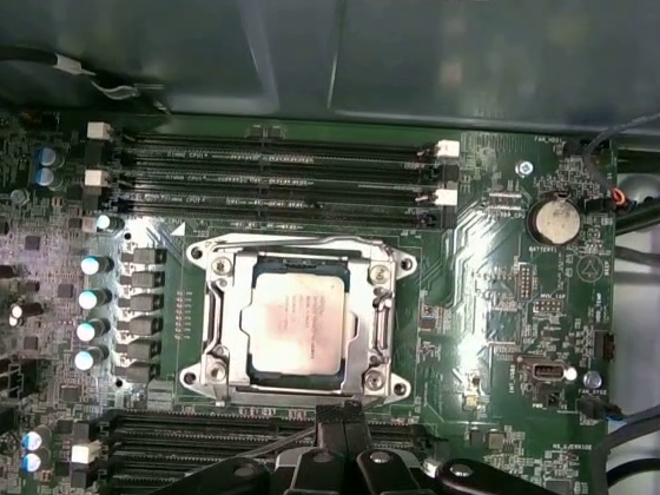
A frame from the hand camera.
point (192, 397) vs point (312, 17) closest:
Point (312, 17).
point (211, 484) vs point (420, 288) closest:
Point (211, 484).
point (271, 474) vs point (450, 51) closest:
Point (271, 474).
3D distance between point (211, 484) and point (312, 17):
11.7 cm.
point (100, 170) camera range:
19.1 cm.
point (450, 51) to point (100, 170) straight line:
14.4 cm.
